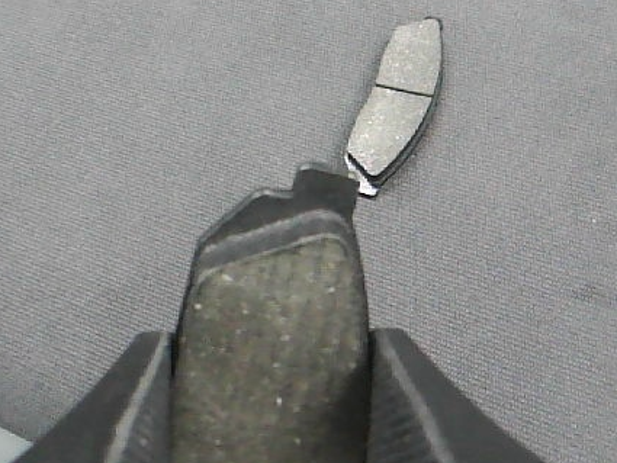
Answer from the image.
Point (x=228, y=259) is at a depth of 12 centimetres.
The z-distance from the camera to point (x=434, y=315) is 37 centimetres.
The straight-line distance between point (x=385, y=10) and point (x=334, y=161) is 10 centimetres.
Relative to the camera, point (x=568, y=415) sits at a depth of 35 centimetres.
